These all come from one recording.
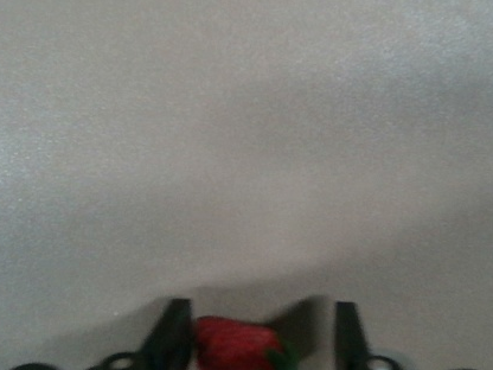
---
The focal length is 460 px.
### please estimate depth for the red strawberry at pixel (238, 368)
Around 144mm

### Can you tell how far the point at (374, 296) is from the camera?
Around 166mm

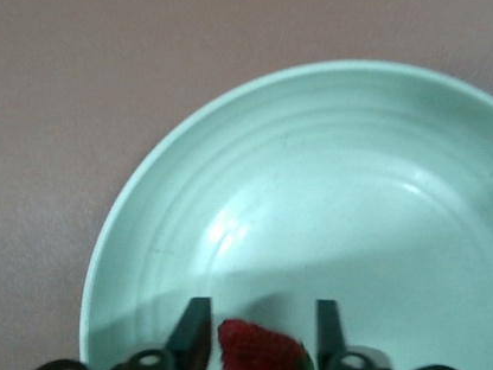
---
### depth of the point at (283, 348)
Around 149mm

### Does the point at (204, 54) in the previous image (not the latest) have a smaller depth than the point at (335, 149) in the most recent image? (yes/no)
Yes

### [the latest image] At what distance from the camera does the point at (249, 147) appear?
Around 181mm

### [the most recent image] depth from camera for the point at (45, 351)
Around 202mm

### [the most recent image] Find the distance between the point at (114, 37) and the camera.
Around 197mm

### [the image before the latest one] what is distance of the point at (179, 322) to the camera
Around 149mm

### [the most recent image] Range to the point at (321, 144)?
Around 182mm

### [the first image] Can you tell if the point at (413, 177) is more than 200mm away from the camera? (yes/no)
No

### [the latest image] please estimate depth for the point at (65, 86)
Around 199mm

